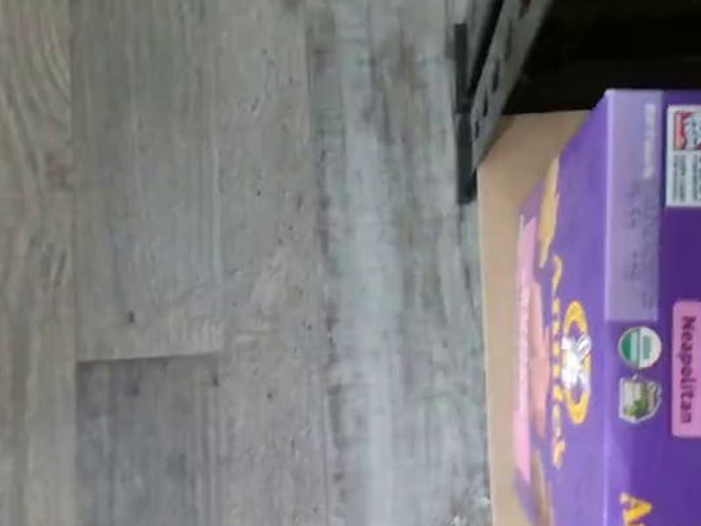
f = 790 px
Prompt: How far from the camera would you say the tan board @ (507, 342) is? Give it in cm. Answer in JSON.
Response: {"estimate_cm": 38.5}

